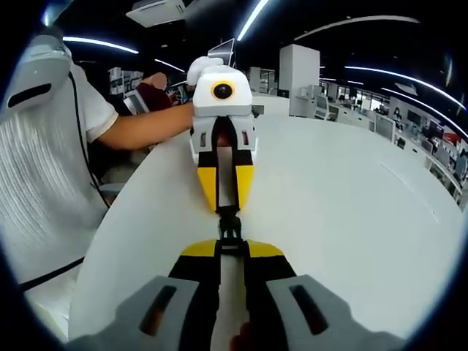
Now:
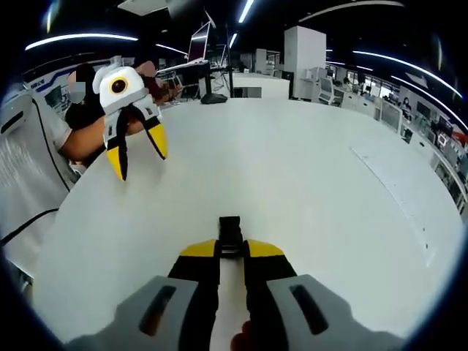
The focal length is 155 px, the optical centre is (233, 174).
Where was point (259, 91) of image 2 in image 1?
[262, 108]
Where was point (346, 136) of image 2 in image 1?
[363, 148]
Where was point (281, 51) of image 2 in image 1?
[275, 69]
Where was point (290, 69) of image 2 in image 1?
[285, 87]
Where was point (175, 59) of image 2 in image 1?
[172, 75]
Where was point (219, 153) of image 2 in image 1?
[295, 159]
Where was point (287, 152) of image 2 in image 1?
[338, 159]
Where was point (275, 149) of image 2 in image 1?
[330, 157]
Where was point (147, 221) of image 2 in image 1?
[279, 214]
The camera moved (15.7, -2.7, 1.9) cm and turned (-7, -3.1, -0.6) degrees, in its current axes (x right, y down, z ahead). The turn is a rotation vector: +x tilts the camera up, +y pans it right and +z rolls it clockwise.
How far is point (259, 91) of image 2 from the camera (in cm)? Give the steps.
Same point in image 1: (262, 108)
Lens distortion: too large to triangulate
Depth: about 178.0 cm
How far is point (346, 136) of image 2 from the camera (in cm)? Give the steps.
Same point in image 1: (363, 148)
Lens distortion: too large to triangulate
Depth: about 31.3 cm
